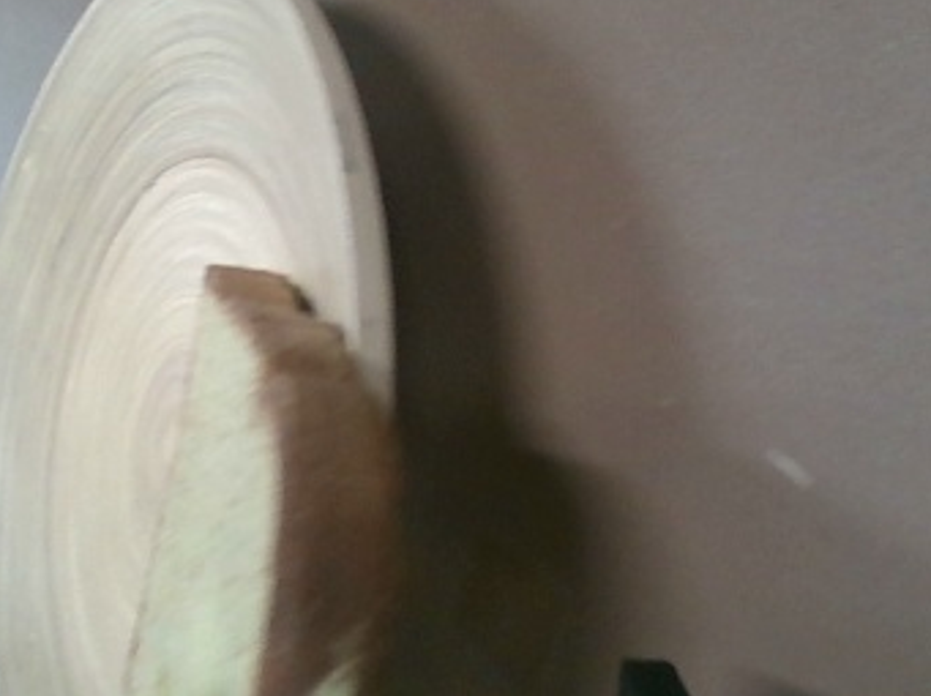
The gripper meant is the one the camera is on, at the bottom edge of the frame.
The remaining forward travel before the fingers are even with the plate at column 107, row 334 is 8.1 inches.
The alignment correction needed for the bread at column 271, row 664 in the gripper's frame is 0.2 inches to the left and 0.5 inches up.
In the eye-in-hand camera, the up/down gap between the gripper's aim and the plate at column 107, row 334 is 1.1 inches up.
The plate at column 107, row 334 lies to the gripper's left.
